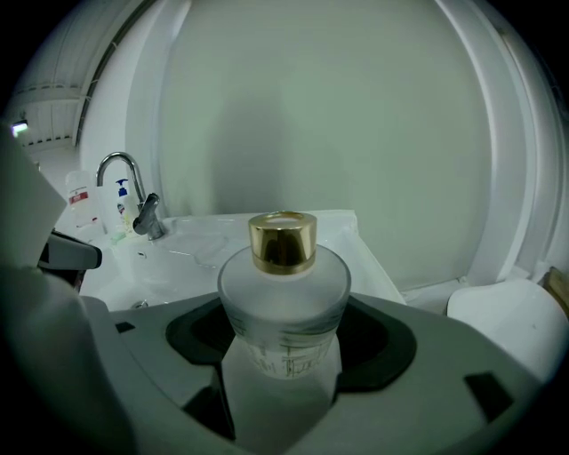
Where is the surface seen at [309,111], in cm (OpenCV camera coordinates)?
(6.8, -32.1, 30.5)

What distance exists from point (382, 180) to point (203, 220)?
50.4 centimetres

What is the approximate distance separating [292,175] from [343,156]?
0.15m

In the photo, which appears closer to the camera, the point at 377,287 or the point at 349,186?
the point at 377,287

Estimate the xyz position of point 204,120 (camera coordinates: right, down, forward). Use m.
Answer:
(-0.284, -0.374, 0.358)

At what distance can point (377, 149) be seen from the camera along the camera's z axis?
0.31m

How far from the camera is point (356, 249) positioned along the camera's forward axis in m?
0.20

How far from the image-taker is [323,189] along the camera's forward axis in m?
0.37

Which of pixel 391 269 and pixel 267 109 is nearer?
pixel 267 109

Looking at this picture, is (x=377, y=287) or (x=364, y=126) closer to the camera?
(x=377, y=287)

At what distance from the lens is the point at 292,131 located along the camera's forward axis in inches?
13.04

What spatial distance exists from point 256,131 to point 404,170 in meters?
0.46

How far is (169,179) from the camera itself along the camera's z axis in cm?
45.7

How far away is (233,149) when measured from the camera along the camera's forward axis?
1.233 feet

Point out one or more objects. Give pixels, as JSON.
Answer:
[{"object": "bottle", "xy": [283, 275]}]

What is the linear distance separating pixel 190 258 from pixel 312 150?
0.39m

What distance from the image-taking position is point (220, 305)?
6.0 centimetres

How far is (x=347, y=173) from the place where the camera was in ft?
1.13
